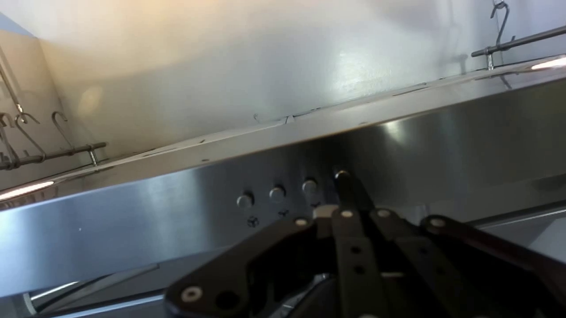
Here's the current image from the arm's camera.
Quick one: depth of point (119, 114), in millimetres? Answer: 720 mm from the camera.
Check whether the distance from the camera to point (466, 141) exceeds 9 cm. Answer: yes
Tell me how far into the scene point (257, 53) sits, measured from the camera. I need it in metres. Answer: I'd say 0.681 m.
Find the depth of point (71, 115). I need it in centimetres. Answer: Close to 72.0 cm.
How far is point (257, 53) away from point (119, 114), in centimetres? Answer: Roughly 33.6 cm in a straight line.
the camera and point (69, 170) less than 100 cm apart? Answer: yes
